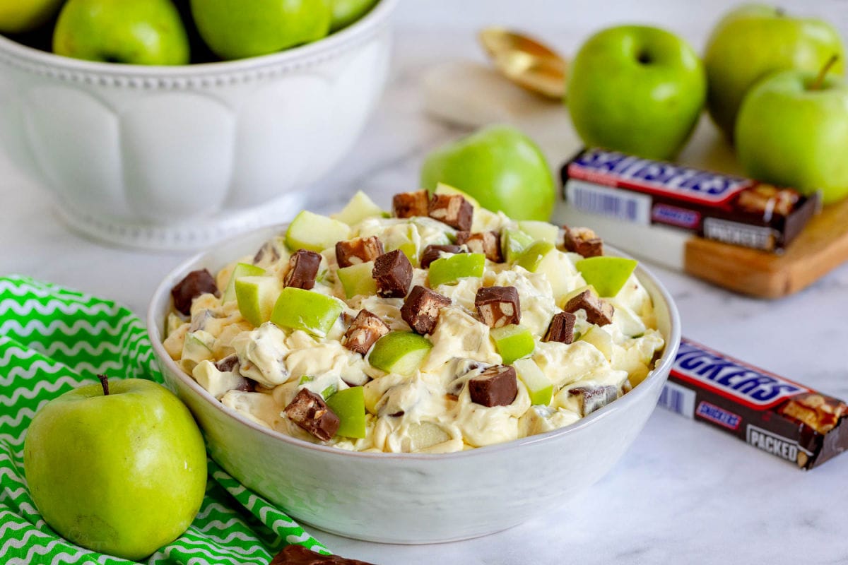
**How long is the candy bar wrapper located at (686, 199) in actual size? Report lengths in cm.**
About 13.9 cm.

**How wide is the green apple located at (117, 467), so I know how far to open the claw? Report lengths in cm.**
About 7.6 cm.

**Quick check: width of the candy bar wrapper located at (686, 199)? Report lengths in cm.**
About 3.3 cm.

